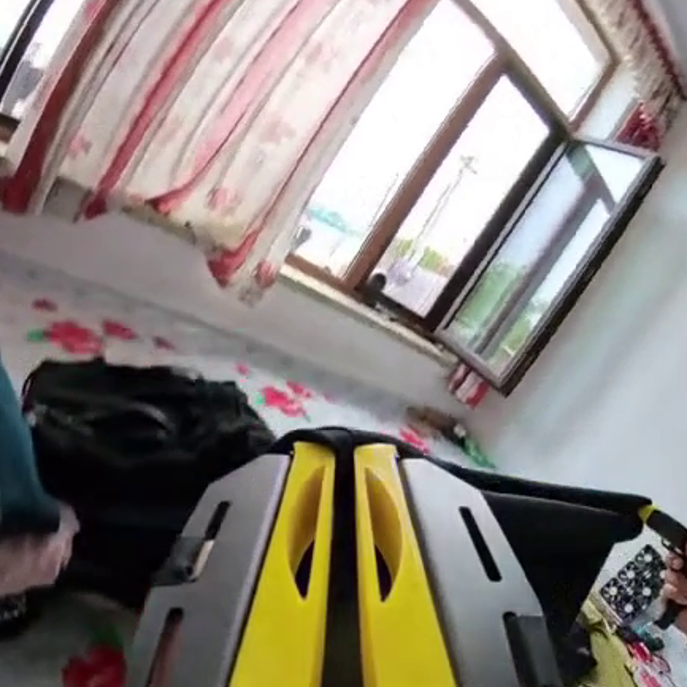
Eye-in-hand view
From where the picture was taken, pixel (184, 165) is about 1.8 m away.
From where the picture was taken, pixel (197, 311) is about 2.1 m away.
From where the picture was taken, pixel (240, 346) is about 2.3 m away.
From where the picture was taken, pixel (129, 202) is about 1.8 m away.
